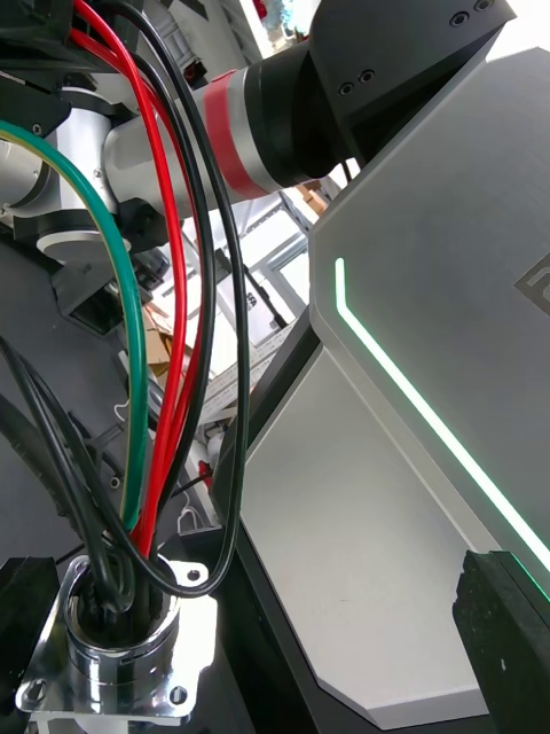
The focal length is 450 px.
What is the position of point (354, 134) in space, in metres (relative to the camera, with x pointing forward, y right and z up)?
(0.260, 0.049, 0.134)

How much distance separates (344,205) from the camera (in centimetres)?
19.4

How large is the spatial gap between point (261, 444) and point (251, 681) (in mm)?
120

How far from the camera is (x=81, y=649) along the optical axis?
9.5 cm

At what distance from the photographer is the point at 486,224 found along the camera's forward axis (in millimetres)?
153

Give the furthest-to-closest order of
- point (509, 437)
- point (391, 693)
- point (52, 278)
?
point (52, 278) > point (391, 693) > point (509, 437)

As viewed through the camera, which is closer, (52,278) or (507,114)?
(507,114)

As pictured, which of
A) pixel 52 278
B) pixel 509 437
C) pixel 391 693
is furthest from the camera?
pixel 52 278

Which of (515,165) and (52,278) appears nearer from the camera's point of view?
(515,165)

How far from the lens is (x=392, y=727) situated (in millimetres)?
157

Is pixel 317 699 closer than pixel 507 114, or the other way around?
pixel 507 114

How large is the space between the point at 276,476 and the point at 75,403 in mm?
2155

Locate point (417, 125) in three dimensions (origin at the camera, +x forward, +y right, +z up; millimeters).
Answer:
(178, 58, 96)

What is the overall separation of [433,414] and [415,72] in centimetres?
19.5

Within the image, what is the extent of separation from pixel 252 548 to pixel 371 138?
0.238 meters

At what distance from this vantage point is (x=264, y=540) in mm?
208

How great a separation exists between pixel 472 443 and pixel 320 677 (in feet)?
0.377

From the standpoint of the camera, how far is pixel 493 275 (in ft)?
0.487

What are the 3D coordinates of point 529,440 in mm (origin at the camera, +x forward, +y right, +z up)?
(133, 77, -23)

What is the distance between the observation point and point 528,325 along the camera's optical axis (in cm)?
13.9

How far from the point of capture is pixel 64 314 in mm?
2595

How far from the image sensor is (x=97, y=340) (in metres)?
2.817

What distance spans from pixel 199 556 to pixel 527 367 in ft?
0.702
